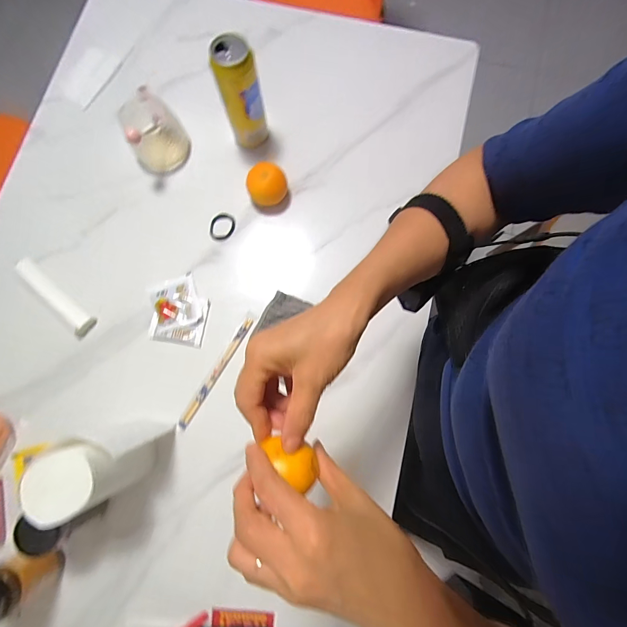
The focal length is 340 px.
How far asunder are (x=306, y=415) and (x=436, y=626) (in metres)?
0.138

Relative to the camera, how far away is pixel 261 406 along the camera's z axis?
0.248 meters

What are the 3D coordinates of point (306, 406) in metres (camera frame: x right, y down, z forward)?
(-0.005, 0.065, 0.235)

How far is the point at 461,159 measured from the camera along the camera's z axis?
0.314 m

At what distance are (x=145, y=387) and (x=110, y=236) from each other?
26.5 centimetres

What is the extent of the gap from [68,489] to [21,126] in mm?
1117

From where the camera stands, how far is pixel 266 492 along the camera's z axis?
0.206 meters

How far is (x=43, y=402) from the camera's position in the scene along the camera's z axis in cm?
54.1

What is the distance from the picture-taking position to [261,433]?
0.827ft

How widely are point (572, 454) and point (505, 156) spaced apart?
22.4cm

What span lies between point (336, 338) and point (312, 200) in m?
0.427

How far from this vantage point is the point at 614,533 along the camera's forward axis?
137mm

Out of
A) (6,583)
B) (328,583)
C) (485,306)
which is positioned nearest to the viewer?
(328,583)

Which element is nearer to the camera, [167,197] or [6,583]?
[6,583]

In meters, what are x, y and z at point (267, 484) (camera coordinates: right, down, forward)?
(-0.028, 0.106, 0.210)

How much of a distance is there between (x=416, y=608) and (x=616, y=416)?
15.3 cm

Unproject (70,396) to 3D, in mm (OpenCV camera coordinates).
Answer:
(-388, 133, 540)

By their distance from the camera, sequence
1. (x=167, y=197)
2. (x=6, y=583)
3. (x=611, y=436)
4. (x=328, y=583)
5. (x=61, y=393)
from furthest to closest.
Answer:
(x=167, y=197)
(x=61, y=393)
(x=6, y=583)
(x=328, y=583)
(x=611, y=436)

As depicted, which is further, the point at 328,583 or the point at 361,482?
the point at 361,482

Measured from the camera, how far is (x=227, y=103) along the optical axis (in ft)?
1.727

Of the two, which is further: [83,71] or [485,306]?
[83,71]

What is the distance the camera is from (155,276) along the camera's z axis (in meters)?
0.575

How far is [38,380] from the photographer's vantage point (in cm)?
55.0
